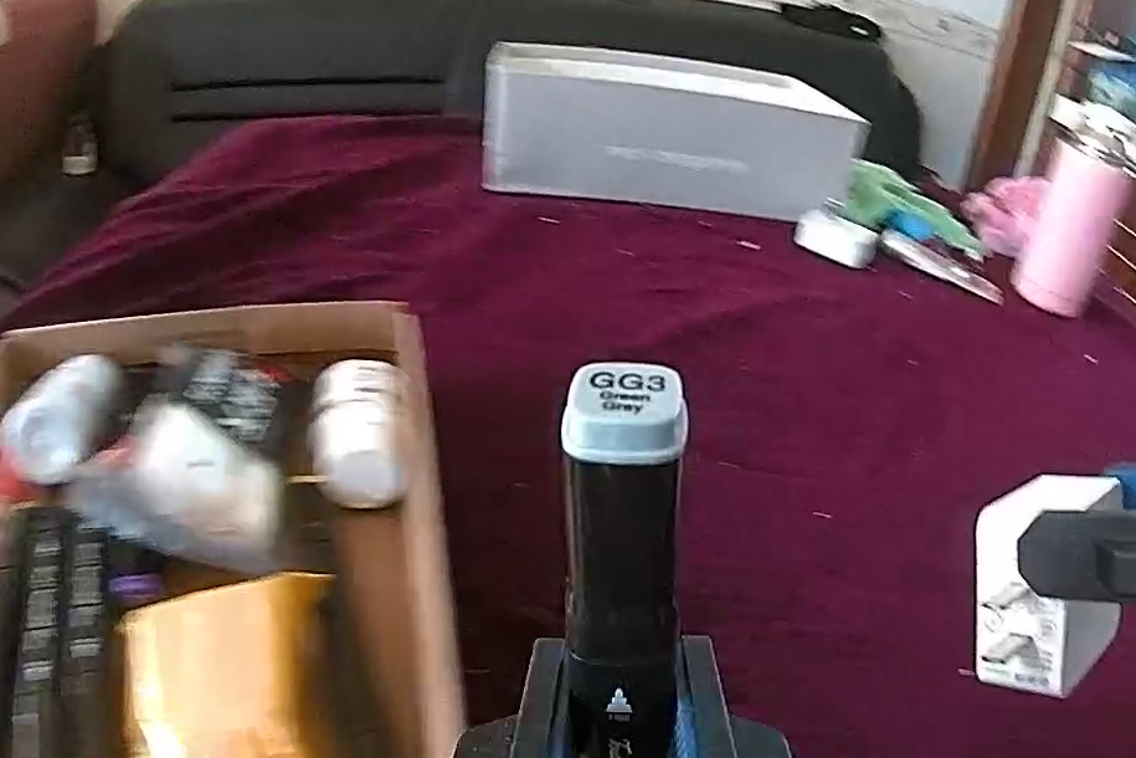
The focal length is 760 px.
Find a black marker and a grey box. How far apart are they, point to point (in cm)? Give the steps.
Black marker: pixel (626, 413), depth ≈ 8.9 cm
Grey box: pixel (579, 121), depth ≈ 51.4 cm
Difference across the image ≈ 25.1 cm
Depth difference = 51.4 - 8.9 = 42.5 cm
Total distance = √(difference across the image² + depth difference²) = √(25.1² + 42.5²) = 49.4 cm
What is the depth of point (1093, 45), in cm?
103.6
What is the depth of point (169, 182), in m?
0.512
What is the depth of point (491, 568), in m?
0.261
